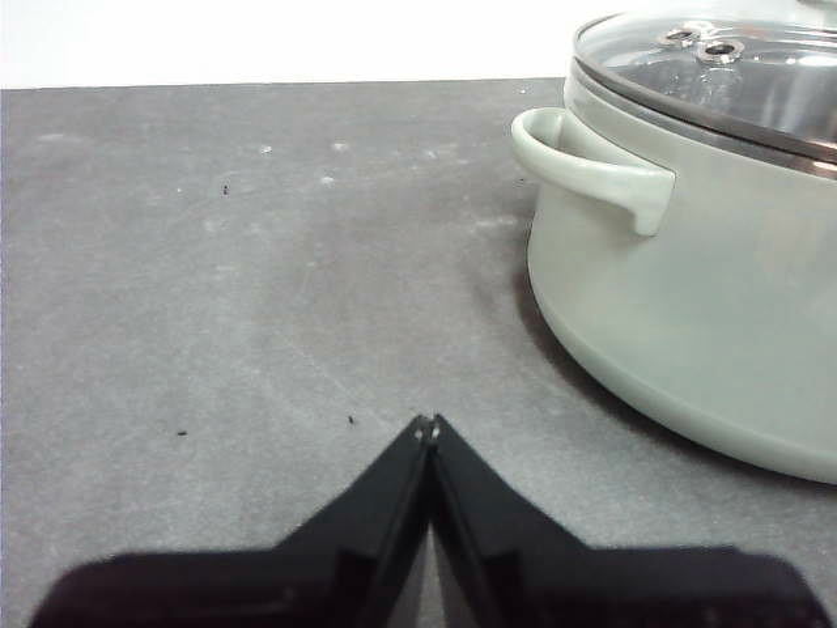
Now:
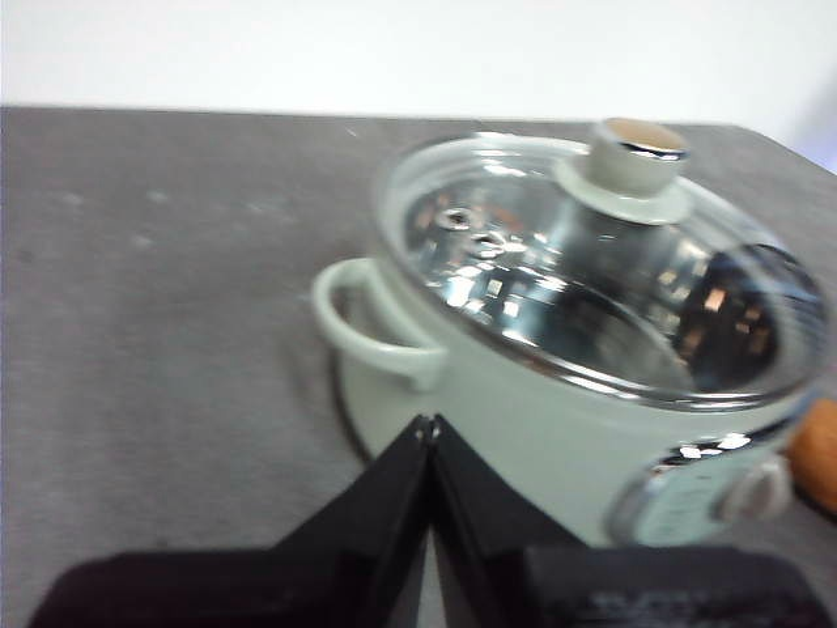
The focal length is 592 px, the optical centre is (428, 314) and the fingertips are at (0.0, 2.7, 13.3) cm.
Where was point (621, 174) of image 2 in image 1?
out of view
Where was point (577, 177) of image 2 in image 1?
out of view
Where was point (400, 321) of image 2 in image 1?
[613, 151]
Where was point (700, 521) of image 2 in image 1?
out of view
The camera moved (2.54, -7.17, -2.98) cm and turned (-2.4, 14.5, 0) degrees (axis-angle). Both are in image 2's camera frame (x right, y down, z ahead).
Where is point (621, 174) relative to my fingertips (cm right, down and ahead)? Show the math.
Same point in image 1: out of view, so can't triangulate
Estimated depth ≈ 27.0 cm
Right of the camera = (x − centre x) × depth / focal length = (621 − 428) × 27.0 / 592 = 8.8 cm
Down from the camera = (y − centre y) × depth / focal length = (174 − 314) × 27.0 / 592 = -6.4 cm
From the fingertips = (right, down, depth) − fingertips = (8.8, -6.4, 27.0) − (0.0, 2.7, 13.3) = (8.8, -9.1, 13.7) cm
Would the fingertips close on that exact spot? no
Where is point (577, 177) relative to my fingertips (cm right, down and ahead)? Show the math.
Same point in image 1: out of view, so can't triangulate
Estimated depth ≈ 28.2 cm
Right of the camera = (x − centre x) × depth / focal length = (577 − 428) × 28.2 / 592 = 7.1 cm
Down from the camera = (y − centre y) × depth / focal length = (177 − 314) × 28.2 / 592 = -6.5 cm
From the fingertips = (right, down, depth) − fingertips = (7.1, -6.5, 28.2) − (0.0, 2.7, 13.3) = (7.1, -9.2, 14.9) cm
Would the fingertips close on that exact spot? no
